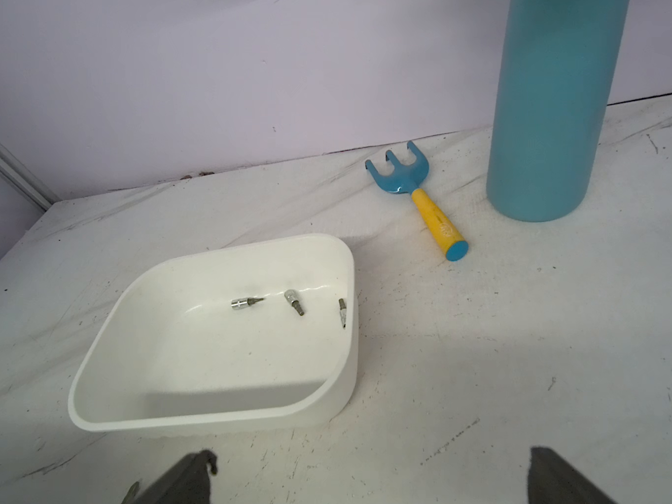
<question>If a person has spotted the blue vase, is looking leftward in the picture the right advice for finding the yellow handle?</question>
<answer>Yes.</answer>
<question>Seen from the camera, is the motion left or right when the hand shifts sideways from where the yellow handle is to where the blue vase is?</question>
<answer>Right.</answer>
